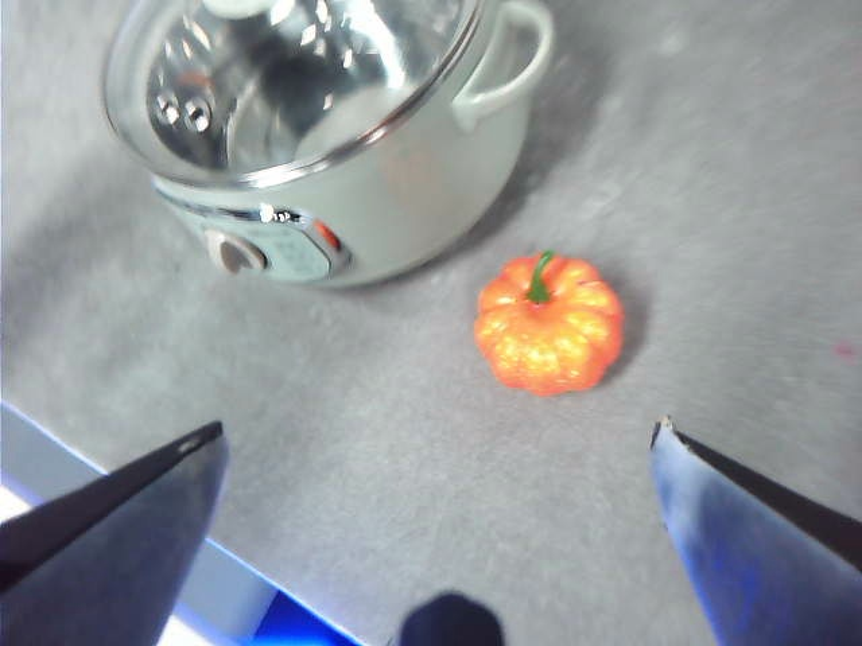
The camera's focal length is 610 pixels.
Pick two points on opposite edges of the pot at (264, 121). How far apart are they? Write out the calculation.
Physical size ≈ 23.6 cm
Opposite edges: (125, 142), (521, 142)
Apparent size = 521 - 125 = 396 px
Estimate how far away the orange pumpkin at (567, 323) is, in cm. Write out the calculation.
Physical size ≈ 7.9 cm
Opposite edges: (476, 323), (622, 323)
Apparent size = 622 - 476 = 146 px
Distance = focal length * physical size / apparent size = 610 * 7.9 / 146 = 33.0 cm
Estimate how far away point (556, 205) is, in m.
0.41
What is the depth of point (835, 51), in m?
0.40
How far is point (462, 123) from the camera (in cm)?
32.0
